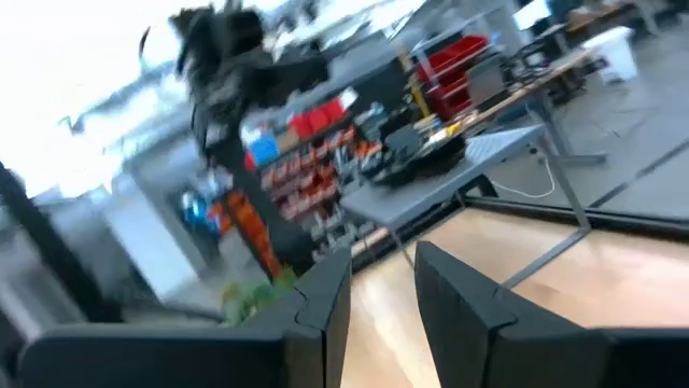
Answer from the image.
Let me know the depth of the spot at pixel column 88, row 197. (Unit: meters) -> Roughly 3.771 meters.
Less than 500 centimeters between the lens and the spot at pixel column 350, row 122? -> Yes.
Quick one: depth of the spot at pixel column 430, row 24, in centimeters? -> Approximately 415.0 centimeters.
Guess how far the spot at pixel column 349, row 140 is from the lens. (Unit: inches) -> Approximately 88.4 inches.
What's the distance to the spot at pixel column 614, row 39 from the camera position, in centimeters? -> Estimated at 337.1 centimeters.
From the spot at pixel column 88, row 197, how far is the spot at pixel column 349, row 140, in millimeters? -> About 3225 millimeters.
